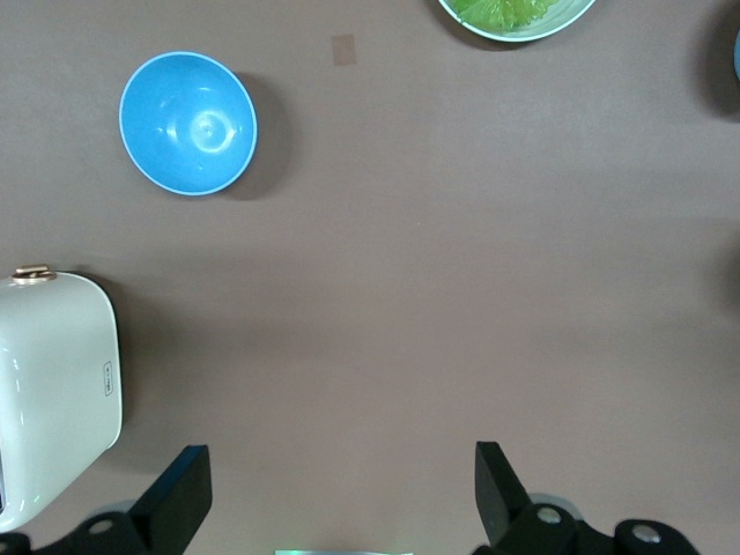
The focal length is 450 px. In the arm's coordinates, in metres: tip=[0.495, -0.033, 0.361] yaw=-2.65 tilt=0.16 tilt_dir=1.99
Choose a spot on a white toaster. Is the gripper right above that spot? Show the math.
White toaster: at (60, 370)
Spot straight below the gripper: (367, 258)
Gap right in the image ≈ -0.302 m
Gap up in the image ≈ -0.085 m
Image right, in the arm's axes = (cos(yaw), sin(yaw)) = (cos(-2.65), sin(-2.65)) = (-0.882, -0.472)
Image up, in the arm's axes = (-sin(yaw), cos(yaw)) = (0.472, -0.882)
Move = gap right × image right + gap up × image up = -0.302 × (-0.882, -0.472) + (-0.085) × (0.472, -0.882) = (0.226, 0.218) m
Target = tip + move = (0.495, -0.033) + (0.226, 0.218) = (0.721, 0.185) m
Distance to move = √(0.226² + 0.218²) = 0.314 m
Lined up (within 0.02 m)? 0.314 ≥ 0.02, so no
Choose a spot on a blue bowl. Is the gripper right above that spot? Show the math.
Blue bowl: at (186, 116)
Spot straight below the gripper: (367, 258)
Gap right in the image ≈ -0.186 m
Gap up in the image ≈ 0.160 m
Image right, in the arm's axes = (cos(yaw), sin(yaw)) = (cos(-2.65), sin(-2.65)) = (-0.882, -0.472)
Image up, in the arm's axes = (-sin(yaw), cos(yaw)) = (0.472, -0.882)
Move = gap right × image right + gap up × image up = -0.186 × (-0.882, -0.472) + 0.160 × (0.472, -0.882) = (0.240, -0.053) m
Target = tip + move = (0.495, -0.033) + (0.240, -0.053) = (0.735, -0.086) m
Distance to move = √(0.240² + (-0.053)²) = 0.246 m
Lined up (within 0.02 m)? 0.246 ≥ 0.02, so no
